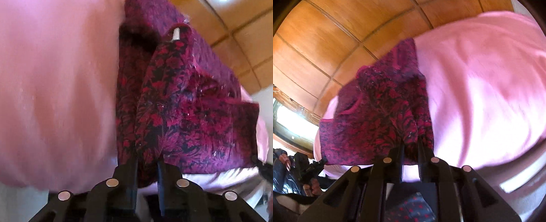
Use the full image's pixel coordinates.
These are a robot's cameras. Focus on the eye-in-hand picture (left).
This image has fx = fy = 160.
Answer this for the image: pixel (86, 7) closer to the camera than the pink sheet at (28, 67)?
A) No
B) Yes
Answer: A) No
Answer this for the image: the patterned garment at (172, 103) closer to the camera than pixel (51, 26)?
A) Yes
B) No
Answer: A) Yes
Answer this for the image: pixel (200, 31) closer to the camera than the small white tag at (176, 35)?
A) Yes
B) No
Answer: B) No
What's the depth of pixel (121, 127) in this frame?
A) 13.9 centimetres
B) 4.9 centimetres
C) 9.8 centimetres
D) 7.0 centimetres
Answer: A) 13.9 centimetres
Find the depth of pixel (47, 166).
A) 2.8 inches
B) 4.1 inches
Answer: B) 4.1 inches
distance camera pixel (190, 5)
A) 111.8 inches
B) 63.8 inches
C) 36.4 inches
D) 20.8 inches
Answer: D) 20.8 inches
